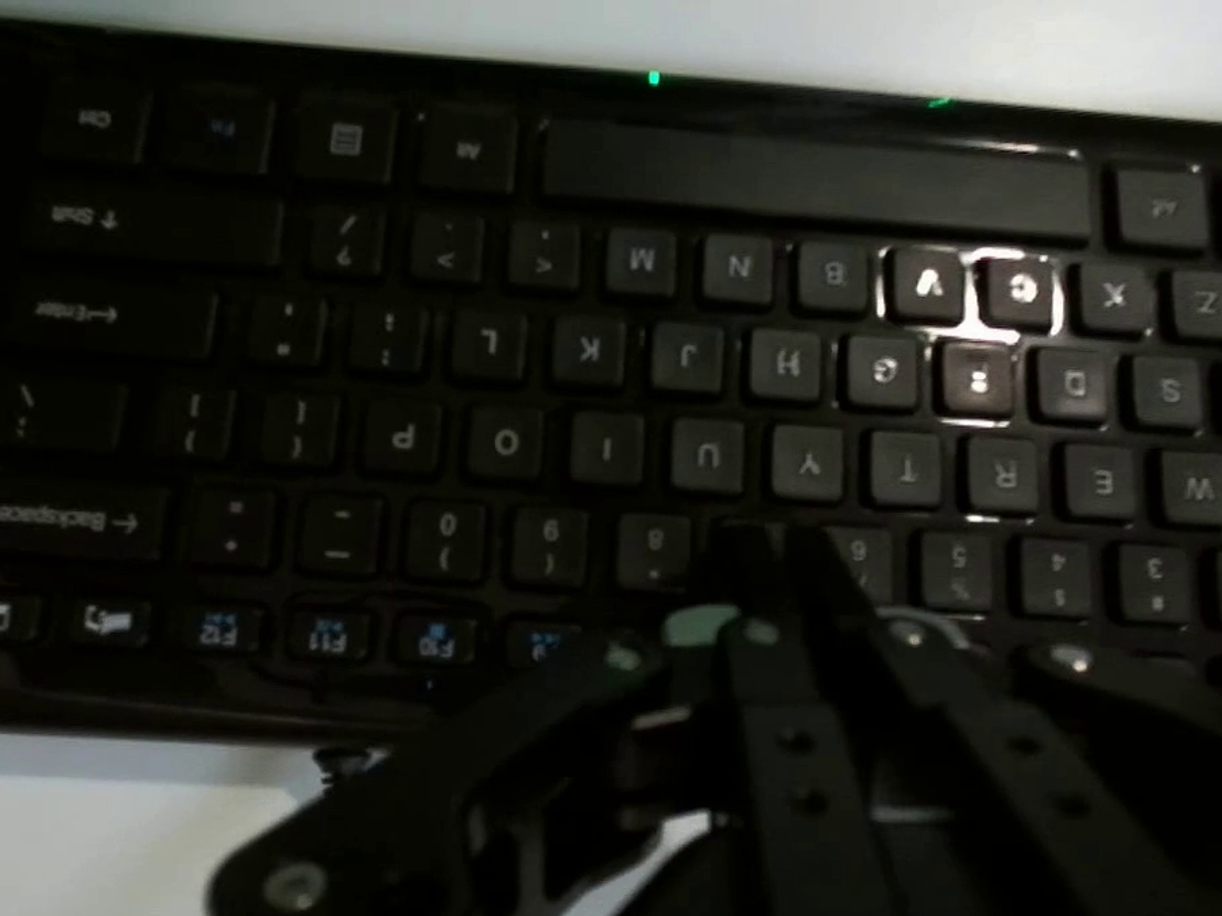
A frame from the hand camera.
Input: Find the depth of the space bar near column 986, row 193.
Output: The range from the camera to the space bar near column 986, row 193 is 7.8 inches.
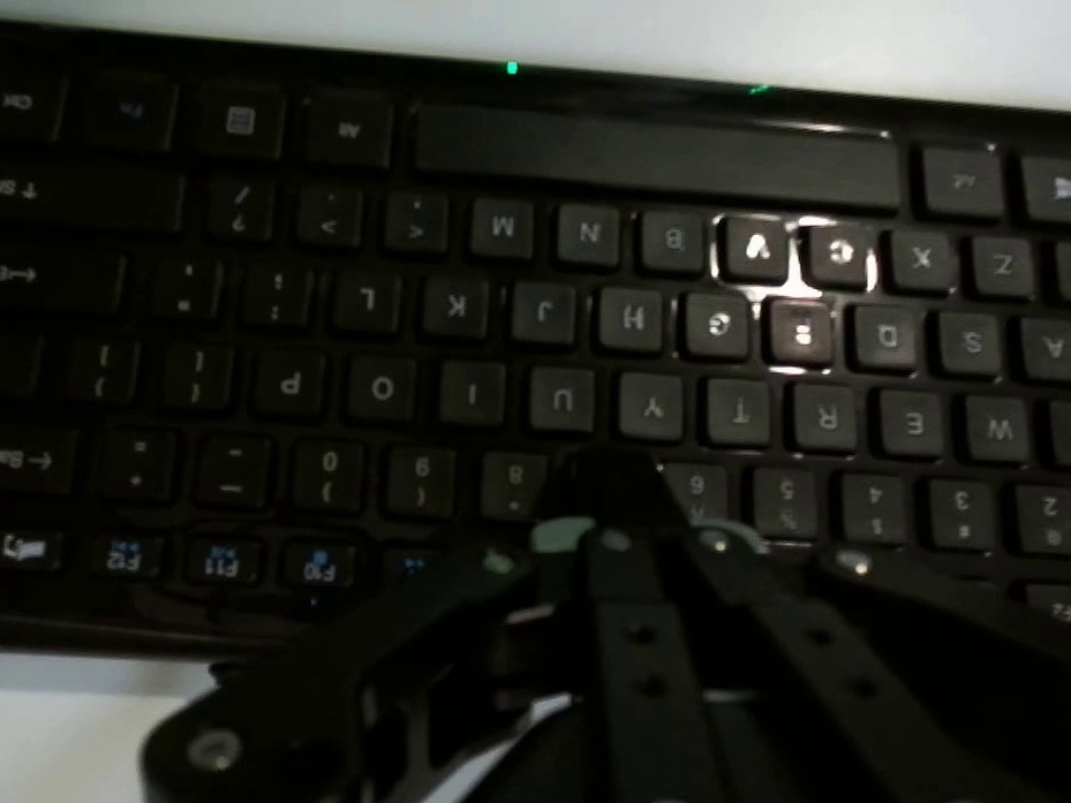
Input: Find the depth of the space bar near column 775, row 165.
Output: The range from the camera to the space bar near column 775, row 165 is 7.6 inches.
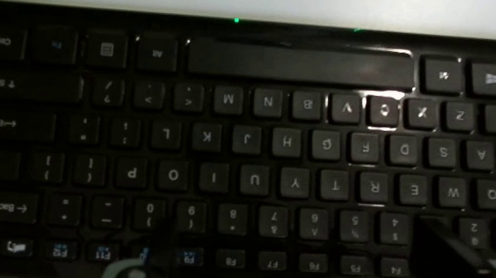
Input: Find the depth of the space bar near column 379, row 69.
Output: The range from the camera to the space bar near column 379, row 69 is 8.4 inches.
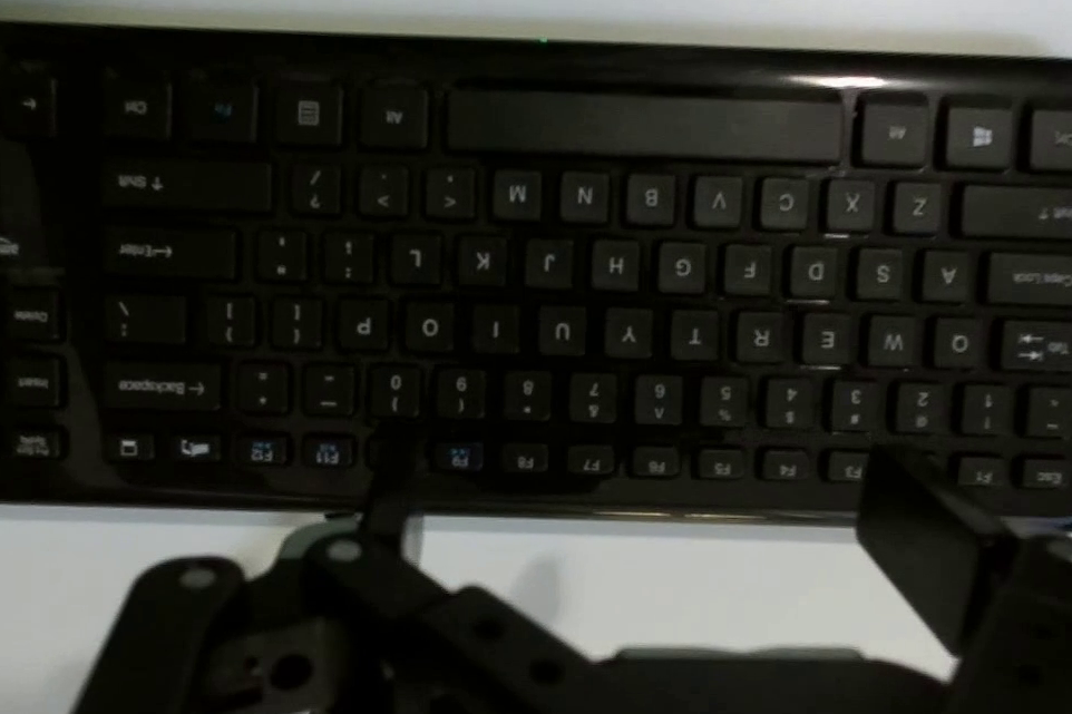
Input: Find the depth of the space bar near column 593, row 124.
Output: The range from the camera to the space bar near column 593, row 124 is 9.0 inches.
